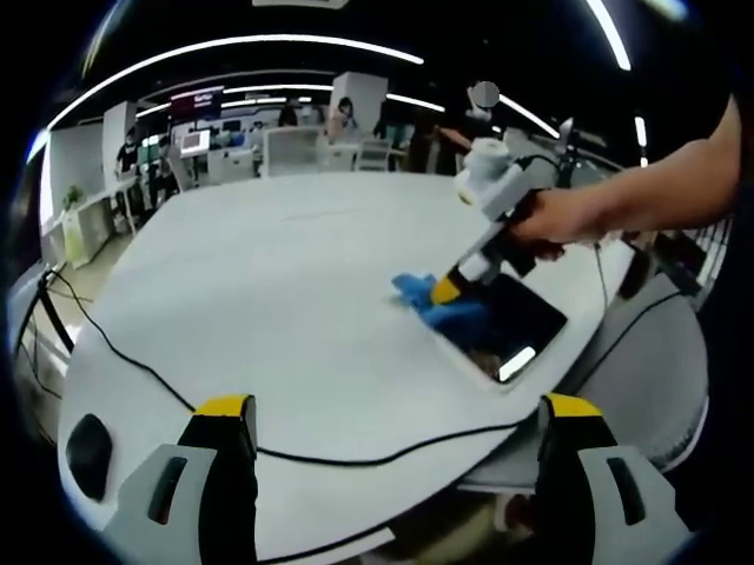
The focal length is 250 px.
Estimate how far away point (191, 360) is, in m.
0.202
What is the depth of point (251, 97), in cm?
255.6
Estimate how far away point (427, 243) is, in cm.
51.4
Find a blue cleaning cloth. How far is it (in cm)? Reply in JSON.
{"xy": [462, 320], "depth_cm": 29.1}
